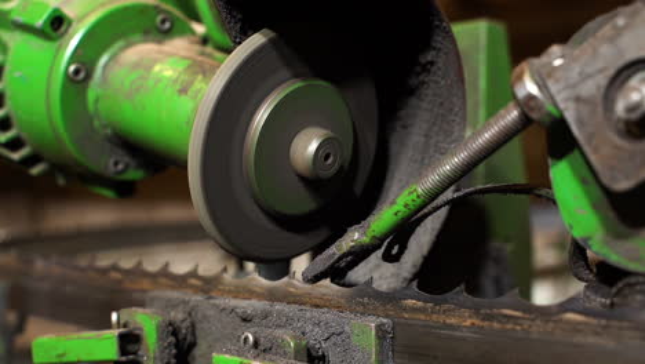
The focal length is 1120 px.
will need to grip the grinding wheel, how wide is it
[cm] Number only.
14.0

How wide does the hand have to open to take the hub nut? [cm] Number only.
3.2

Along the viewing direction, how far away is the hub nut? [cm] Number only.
71.6

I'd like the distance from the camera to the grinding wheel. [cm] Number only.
71.7

